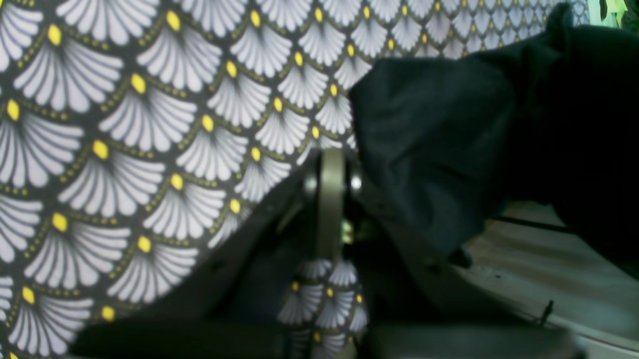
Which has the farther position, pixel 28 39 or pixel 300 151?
pixel 300 151

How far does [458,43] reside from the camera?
0.750 feet

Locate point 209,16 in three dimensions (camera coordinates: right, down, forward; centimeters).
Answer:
(-4.8, -7.0, 11.3)

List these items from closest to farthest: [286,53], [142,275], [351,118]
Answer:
1. [142,275]
2. [286,53]
3. [351,118]

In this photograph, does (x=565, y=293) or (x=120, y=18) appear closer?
(x=120, y=18)

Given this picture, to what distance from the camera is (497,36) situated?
26.9 cm

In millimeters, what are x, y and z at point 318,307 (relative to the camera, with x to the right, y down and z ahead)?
(-4, 76, 165)

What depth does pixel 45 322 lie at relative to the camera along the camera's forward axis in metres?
0.092

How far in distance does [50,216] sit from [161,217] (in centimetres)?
3.3

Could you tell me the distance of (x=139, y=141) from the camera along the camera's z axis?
103 mm

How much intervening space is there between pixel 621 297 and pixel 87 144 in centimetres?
233.3

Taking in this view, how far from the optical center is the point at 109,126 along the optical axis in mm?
98

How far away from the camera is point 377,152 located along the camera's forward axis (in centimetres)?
15.5

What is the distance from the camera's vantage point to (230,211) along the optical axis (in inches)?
4.97

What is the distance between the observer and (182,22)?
10.7 cm

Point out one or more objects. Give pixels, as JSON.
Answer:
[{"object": "shirt", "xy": [434, 150]}]

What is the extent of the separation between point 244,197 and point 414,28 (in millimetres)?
169

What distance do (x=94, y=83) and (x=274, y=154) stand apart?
0.243 feet
